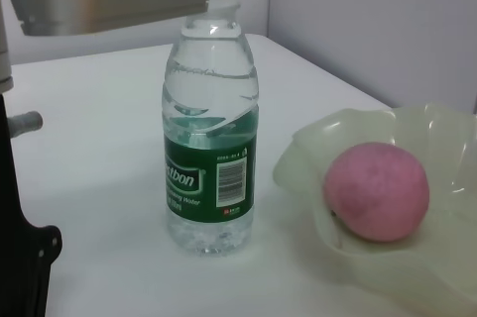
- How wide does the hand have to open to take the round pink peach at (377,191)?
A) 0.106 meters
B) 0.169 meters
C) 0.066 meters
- C
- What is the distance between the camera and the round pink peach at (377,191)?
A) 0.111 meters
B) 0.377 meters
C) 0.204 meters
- B
